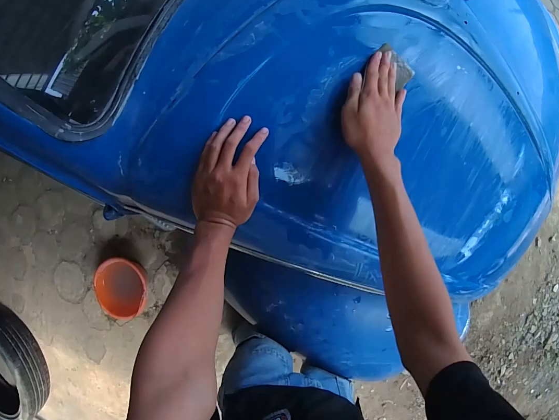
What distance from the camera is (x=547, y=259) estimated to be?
1.476 meters

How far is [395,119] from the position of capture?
0.424 m

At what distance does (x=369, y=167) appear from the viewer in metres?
0.383

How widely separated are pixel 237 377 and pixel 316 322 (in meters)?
0.230

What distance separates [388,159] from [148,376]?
0.354 metres

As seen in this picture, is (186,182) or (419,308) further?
(186,182)

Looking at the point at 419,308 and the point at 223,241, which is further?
the point at 223,241

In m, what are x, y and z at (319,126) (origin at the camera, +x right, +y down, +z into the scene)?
(0.054, -0.120, 0.446)

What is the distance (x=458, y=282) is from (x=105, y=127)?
0.782m

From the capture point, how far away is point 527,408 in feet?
4.822

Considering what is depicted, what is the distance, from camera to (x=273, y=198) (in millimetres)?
468

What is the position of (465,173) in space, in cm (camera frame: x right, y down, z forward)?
(32.7, -7.7, 50.3)

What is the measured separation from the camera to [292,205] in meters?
0.476

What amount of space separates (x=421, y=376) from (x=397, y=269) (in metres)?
0.127

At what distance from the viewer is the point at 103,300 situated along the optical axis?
43.91 inches

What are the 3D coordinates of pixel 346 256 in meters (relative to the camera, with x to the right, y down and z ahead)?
(0.109, 0.075, 0.513)

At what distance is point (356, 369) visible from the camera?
72.0 cm

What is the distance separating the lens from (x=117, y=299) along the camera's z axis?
3.687 feet

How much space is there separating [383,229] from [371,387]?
4.567 feet

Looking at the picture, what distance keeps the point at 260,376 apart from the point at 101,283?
881 millimetres
